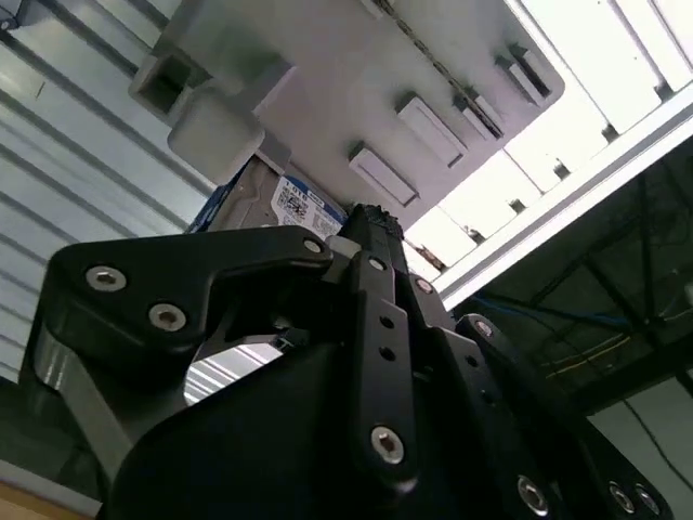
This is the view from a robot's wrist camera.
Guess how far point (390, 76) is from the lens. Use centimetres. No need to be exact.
28 cm
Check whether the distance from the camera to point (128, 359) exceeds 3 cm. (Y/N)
Y
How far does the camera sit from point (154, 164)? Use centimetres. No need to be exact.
33 cm
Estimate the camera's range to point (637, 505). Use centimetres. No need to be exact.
8 cm
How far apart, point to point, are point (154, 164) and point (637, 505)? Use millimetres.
340 mm
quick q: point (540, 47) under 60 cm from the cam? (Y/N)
Y
